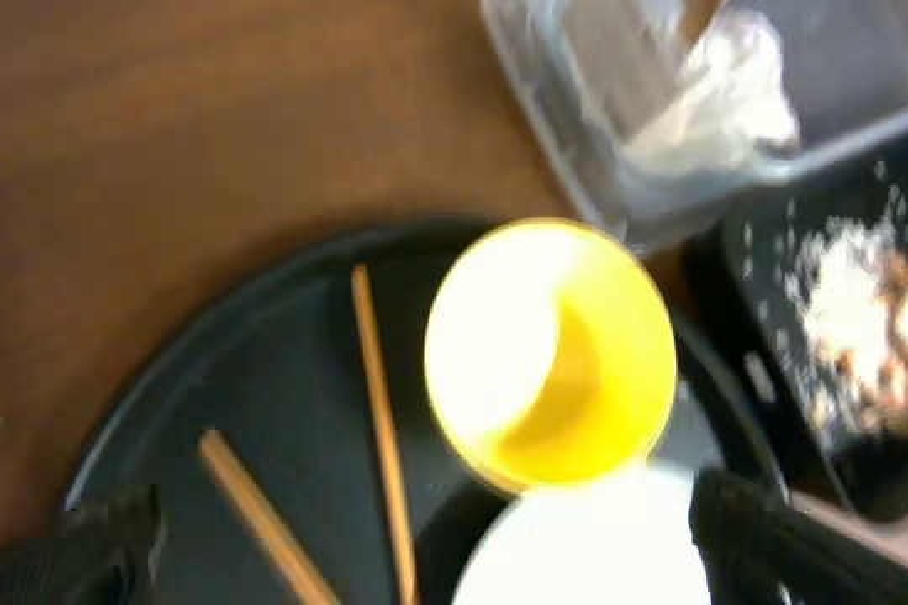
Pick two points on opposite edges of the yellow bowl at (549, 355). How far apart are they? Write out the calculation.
Real span ≈ 12.1 cm
Opposite edges: (519, 223), (577, 480)
Apparent span = √((577 − 519)² + (480 − 223)²) = 263 px
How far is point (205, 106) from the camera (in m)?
0.278
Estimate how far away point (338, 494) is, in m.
0.257
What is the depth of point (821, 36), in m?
0.372
